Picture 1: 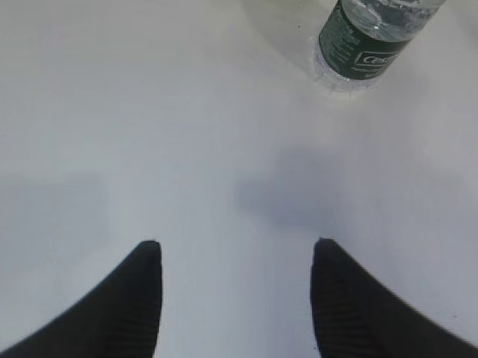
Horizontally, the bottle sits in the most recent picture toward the right.
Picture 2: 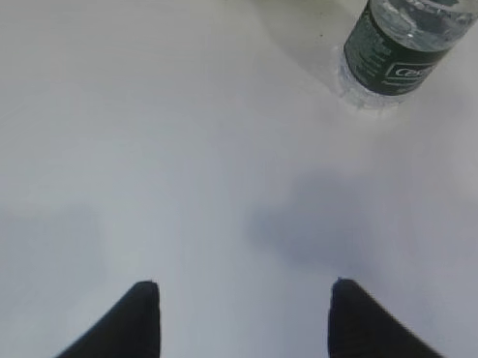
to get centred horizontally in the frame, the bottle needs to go left.
